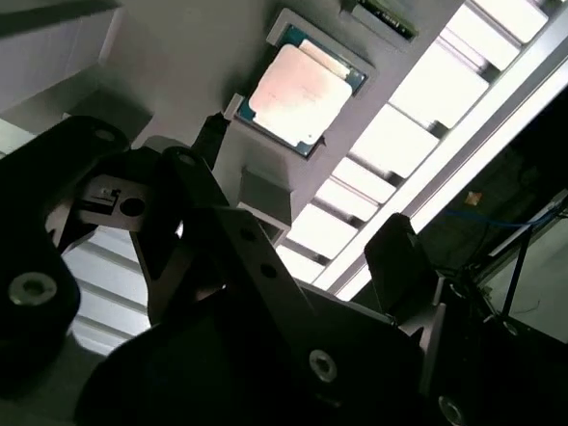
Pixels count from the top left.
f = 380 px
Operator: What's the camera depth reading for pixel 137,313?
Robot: 30.9 cm
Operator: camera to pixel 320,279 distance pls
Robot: 29.0 cm
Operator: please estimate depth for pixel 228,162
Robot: 22.9 cm
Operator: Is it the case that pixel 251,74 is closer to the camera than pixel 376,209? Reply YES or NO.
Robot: YES
